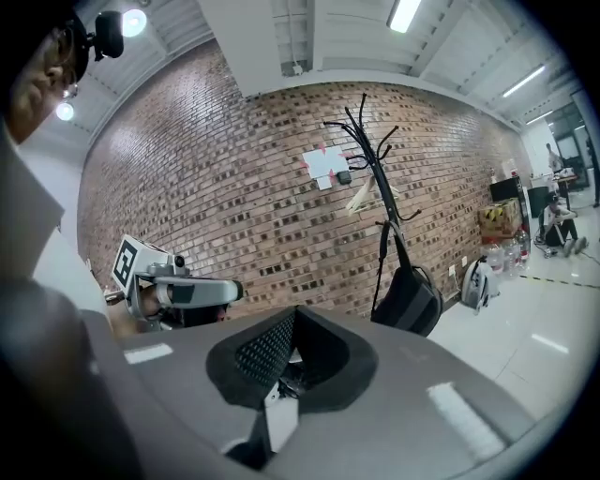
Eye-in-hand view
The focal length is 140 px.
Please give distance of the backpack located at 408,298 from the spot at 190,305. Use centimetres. 70.9 cm
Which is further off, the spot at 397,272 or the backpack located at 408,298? the spot at 397,272
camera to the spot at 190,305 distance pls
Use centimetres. 12.5 cm
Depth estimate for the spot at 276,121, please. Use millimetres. 964 mm
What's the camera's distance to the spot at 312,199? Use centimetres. 96.6 cm
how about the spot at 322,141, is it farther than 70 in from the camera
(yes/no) no
